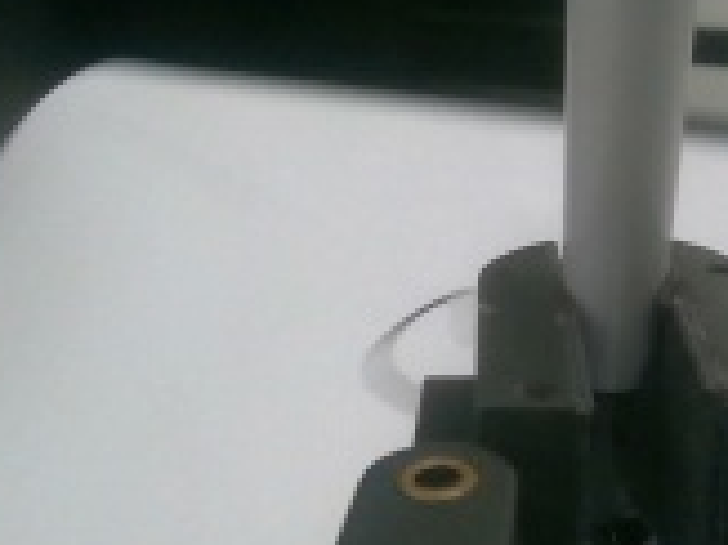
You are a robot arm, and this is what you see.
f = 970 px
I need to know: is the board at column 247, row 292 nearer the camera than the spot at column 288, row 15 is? Yes
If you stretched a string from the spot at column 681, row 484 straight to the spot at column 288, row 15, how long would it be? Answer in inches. 53.0 in
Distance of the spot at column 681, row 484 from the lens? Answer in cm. 8.2 cm
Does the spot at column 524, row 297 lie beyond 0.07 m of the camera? Yes
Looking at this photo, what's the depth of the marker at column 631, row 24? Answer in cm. 8.1 cm
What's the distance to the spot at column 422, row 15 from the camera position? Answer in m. 1.394 m
